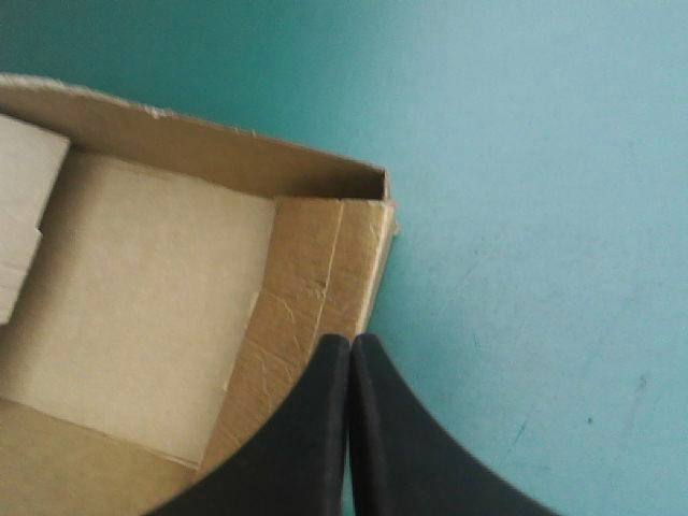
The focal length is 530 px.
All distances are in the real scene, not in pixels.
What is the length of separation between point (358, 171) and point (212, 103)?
0.530 feet

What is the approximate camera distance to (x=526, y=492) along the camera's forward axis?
311 mm

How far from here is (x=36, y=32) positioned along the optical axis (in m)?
0.396

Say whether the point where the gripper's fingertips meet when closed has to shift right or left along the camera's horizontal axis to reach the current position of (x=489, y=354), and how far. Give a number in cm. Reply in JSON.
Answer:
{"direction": "right", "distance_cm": 8.9}

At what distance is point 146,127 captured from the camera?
286mm

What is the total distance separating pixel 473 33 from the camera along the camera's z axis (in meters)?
0.359

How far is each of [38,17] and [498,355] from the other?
1.325 feet

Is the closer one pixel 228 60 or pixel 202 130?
pixel 202 130

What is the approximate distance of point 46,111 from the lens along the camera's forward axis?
0.296 metres

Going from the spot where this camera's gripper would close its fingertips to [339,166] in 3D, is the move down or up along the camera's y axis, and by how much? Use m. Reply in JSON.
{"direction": "up", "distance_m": 0.065}

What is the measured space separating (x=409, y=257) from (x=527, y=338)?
0.086 metres

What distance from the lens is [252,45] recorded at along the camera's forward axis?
0.376 m

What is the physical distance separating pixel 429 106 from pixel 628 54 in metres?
0.129

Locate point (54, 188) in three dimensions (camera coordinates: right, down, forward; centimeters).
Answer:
(-20.1, -3.1, 37.3)

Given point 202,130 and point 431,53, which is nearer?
point 202,130

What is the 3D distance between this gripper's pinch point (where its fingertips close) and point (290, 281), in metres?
0.162

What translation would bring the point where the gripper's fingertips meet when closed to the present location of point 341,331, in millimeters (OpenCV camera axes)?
(-2, 12, 115)

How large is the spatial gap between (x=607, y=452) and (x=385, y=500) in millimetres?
304

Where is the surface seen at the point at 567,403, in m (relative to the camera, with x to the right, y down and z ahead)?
(0.132, 0.101, 0.316)

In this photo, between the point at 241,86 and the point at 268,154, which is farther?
the point at 241,86

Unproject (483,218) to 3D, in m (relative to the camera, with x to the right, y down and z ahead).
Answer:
(0.090, -0.009, 0.340)

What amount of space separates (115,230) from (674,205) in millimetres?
359

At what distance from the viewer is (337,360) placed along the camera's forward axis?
0.338 feet

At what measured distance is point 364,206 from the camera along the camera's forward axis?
242 millimetres

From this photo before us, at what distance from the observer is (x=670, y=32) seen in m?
0.342
